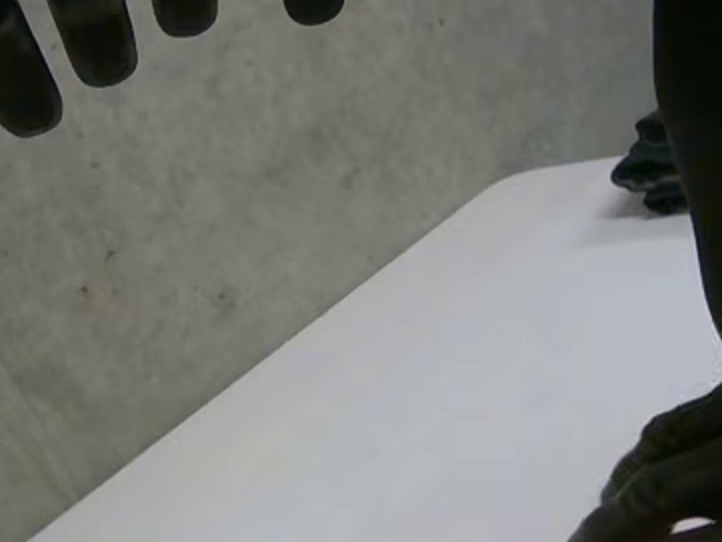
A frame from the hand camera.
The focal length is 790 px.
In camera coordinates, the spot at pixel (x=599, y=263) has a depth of 25.6 in.
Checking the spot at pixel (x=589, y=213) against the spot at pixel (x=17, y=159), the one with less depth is the spot at pixel (x=17, y=159).
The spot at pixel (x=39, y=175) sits 25.4 in from the camera.
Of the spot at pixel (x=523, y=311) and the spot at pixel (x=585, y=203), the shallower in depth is the spot at pixel (x=523, y=311).
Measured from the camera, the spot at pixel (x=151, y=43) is 28.1 in away.
